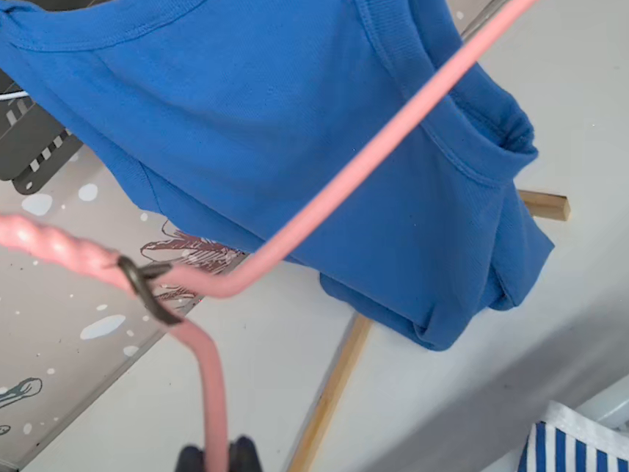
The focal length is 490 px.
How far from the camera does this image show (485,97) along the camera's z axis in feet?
0.966

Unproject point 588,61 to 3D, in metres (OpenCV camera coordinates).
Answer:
(0.284, -0.180, 0.596)

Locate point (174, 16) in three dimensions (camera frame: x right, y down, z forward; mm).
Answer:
(-78, -115, 258)

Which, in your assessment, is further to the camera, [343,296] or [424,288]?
[343,296]

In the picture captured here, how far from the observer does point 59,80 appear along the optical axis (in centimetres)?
29.0

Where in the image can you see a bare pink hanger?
(38, 241)

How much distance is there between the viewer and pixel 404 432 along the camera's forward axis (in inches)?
19.11

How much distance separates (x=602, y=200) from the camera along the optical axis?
0.517 m

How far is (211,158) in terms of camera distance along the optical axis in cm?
33.3

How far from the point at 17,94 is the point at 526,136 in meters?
0.333

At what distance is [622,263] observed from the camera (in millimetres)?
484

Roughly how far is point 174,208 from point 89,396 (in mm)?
450

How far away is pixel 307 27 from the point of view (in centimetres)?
25.0

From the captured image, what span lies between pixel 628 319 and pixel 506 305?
0.087 metres

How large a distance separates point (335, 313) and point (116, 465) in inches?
12.79

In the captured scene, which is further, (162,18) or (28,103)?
(28,103)

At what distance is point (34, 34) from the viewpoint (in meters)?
0.278

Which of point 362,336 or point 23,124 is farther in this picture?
point 362,336
